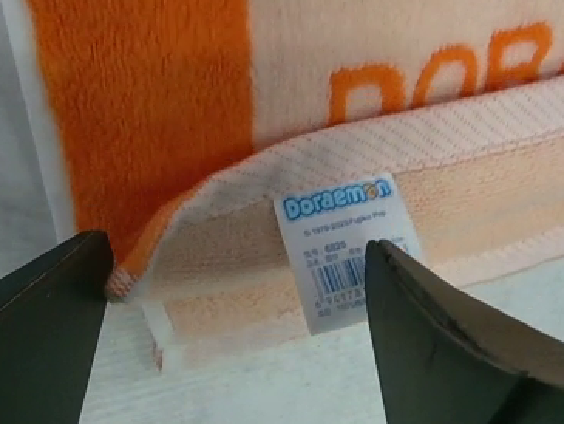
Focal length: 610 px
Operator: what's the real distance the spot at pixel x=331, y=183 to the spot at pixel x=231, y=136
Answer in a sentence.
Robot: A string stretched from the spot at pixel x=331, y=183 to the spot at pixel x=231, y=136 would measure 3.1 centimetres.
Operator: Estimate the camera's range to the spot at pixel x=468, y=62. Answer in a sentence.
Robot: The camera is separated from the spot at pixel x=468, y=62 by 16.9 centimetres.
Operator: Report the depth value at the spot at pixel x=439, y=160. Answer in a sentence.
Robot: Along the camera's viewing axis, the spot at pixel x=439, y=160 is 17.4 centimetres out.
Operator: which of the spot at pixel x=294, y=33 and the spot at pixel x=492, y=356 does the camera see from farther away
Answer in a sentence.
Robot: Checking the spot at pixel x=294, y=33 against the spot at pixel x=492, y=356, the farther from the camera turns out to be the spot at pixel x=294, y=33.
